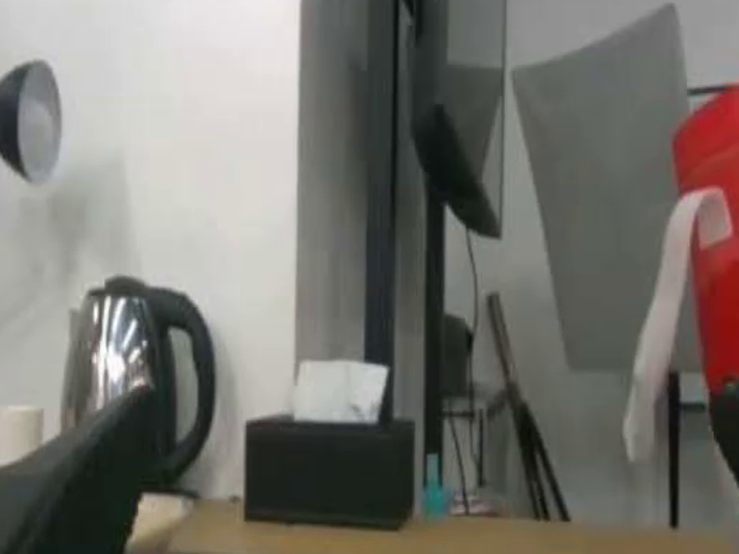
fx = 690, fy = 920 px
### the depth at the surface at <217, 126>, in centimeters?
100.6 cm

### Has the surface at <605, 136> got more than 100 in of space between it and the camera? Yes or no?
No

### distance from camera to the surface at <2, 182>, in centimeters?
110.1 cm

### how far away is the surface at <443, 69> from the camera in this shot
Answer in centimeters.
86.1 cm

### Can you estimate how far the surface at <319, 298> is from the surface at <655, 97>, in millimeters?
945 mm

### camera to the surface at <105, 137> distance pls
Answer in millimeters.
1055 mm

